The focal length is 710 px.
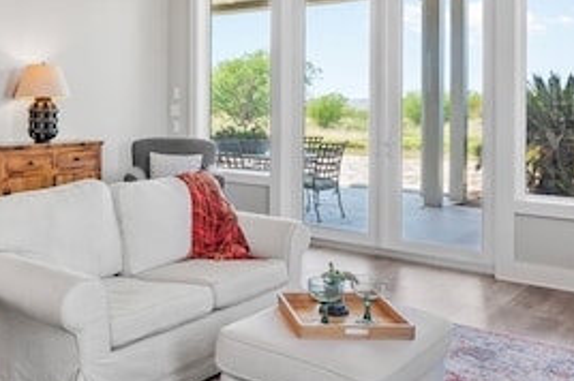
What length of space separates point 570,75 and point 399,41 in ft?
4.19

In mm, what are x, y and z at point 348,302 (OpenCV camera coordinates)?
(222, 439, 2950)

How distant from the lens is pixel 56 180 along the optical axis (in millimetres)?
5412

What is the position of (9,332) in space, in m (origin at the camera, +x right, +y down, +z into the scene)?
(-1.11, 0.58, 2.73)

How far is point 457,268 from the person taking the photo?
18.8ft

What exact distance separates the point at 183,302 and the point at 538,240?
3162 mm

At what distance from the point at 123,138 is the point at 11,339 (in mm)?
4023

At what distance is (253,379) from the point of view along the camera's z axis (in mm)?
2518

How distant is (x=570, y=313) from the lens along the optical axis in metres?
4.69

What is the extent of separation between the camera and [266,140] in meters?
6.65

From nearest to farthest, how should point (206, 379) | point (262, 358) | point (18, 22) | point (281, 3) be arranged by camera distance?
point (262, 358)
point (206, 379)
point (18, 22)
point (281, 3)

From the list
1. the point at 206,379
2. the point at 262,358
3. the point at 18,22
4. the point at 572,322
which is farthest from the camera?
the point at 18,22

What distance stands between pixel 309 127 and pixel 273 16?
107 cm

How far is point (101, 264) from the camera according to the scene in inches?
129

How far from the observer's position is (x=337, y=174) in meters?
6.33

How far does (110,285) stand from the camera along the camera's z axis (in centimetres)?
312

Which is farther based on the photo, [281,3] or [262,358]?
[281,3]

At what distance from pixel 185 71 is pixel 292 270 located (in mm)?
3597

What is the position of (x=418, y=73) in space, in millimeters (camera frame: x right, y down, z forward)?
(1014, -946, 5872)

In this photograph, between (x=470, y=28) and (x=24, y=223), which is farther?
(x=470, y=28)

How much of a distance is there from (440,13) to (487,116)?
35.5 inches

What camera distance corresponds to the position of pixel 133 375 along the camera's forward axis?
109 inches

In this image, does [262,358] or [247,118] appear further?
[247,118]
